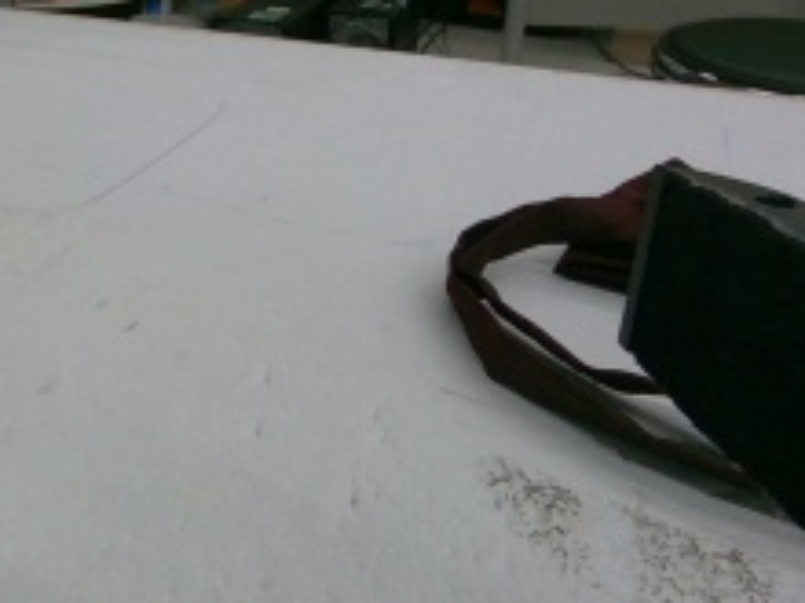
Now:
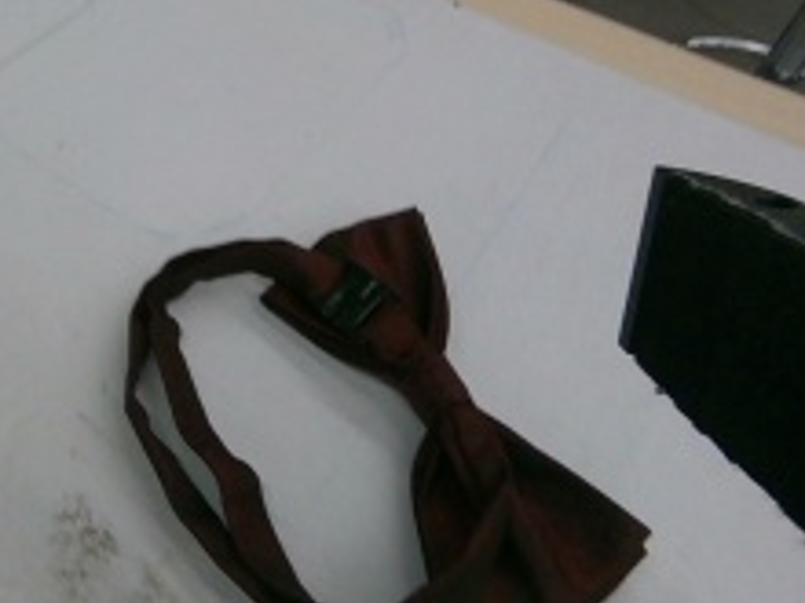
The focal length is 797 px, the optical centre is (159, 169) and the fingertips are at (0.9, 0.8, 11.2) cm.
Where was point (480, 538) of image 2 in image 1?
out of view
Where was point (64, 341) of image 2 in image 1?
[378, 334]
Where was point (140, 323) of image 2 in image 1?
[463, 282]
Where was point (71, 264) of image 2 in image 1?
[341, 275]
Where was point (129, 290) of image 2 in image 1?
[417, 284]
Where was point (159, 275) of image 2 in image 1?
[456, 248]
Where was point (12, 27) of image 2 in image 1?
[160, 130]
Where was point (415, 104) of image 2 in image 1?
[578, 130]
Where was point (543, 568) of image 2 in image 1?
out of view
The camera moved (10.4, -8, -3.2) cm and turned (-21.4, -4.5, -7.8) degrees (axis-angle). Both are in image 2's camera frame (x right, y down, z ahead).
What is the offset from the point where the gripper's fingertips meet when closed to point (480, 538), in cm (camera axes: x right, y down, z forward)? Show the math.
In image 1: out of view, so can't triangulate
Depth ≈ 18.8 cm
Right of the camera = (x - centre x) * depth / focal length = (480 - 159) * 18.8 / 797 = 7.6 cm
Down from the camera = (y - centre y) * depth / focal length = (538 - 169) * 18.8 / 797 = 8.7 cm
From the fingertips = (right, down, depth) - fingertips = (7.6, 8.7, 18.8) - (0.9, 0.8, 11.2) = (6.7, 7.9, 7.6) cm
Would closing now pinch that exact spot? no
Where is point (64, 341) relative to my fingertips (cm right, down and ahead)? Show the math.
In image 1: (378, 334)
Lens distortion: small
Corrected for the turn = (378, 334) rotated by (21.4, 4.5, 7.8) degrees = (439, 67)
Shift in x = 439 - 64 = 375 px
Pixels from centre = 439 - 159 = 280 px
Depth = (focal length * move right - pixels from centre * move ahead) / shift = (797 * 10.4 - 280 * (-3.2)) / 375 = (8288.8 - (-896)) / 375 = 9184.8 / 375 = 24.5 cm
Right of the camera = (x - centre x) * depth / focal length = (64 - 159) * 24.5 / 797 = -2.9 cm
Down from the camera = (y - centre y) * depth / focal length = (341 - 169) * 24.5 / 797 = 5.3 cm
From the fingertips = (right, down, depth) - fingertips = (-2.9, 5.3, 24.5) - (0.9, 0.8, 11.2) = (-3.8, 4.5, 13.3) cm
Would closing now pinch that exact spot? no
